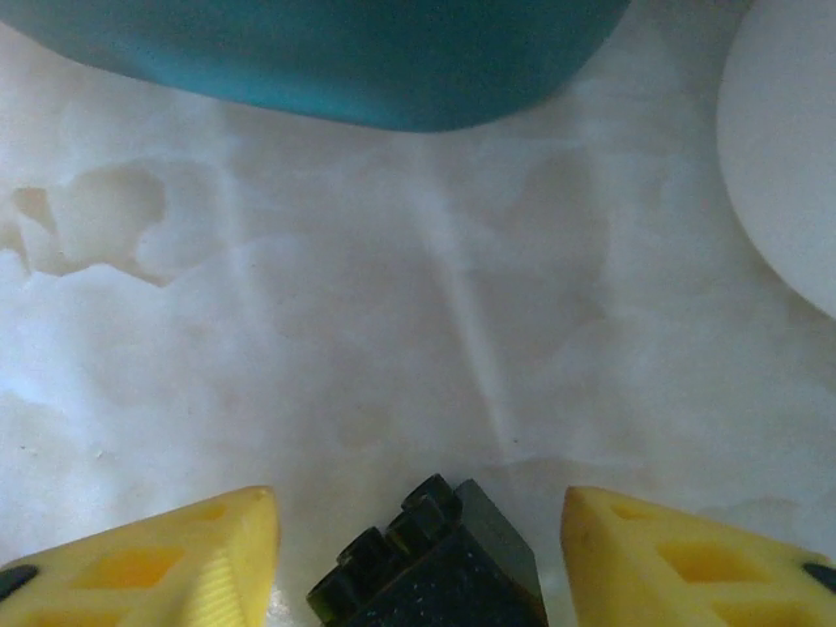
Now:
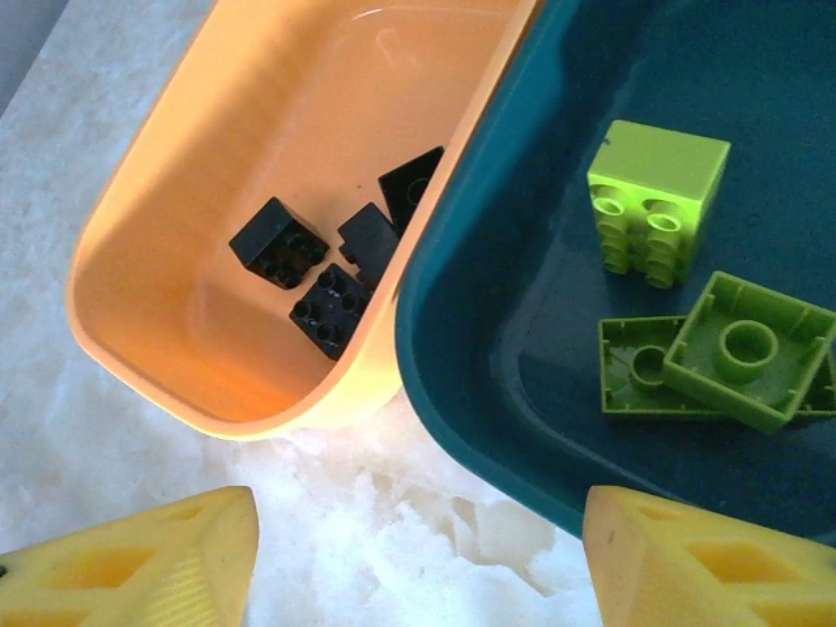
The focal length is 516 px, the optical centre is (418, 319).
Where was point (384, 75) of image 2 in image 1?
out of view
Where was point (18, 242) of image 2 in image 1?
out of view
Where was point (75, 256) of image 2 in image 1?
out of view
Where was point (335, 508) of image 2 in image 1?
out of view
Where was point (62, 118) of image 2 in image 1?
out of view
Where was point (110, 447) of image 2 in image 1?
out of view
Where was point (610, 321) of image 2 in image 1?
out of view
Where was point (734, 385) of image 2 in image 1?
out of view
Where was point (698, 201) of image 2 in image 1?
out of view
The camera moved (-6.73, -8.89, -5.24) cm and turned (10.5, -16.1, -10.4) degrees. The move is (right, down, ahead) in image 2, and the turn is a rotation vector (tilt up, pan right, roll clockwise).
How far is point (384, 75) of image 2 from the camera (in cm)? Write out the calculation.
In image 1: out of view, so can't triangulate
Depth by eye ≈ 27.5 cm
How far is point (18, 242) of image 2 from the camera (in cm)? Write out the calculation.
In image 1: out of view, so can't triangulate
Depth by eye ≈ 36.9 cm
